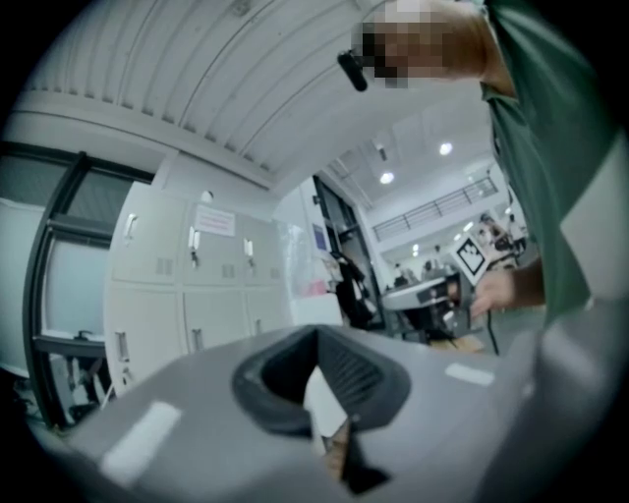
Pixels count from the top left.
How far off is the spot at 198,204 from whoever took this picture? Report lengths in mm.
626
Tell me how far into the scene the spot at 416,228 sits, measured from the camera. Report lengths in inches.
220.6
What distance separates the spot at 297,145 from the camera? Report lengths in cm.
148.7
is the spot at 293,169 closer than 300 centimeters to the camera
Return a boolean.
True
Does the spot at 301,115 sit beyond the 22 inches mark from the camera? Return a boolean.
True
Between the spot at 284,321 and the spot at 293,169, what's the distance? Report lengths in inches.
60.4
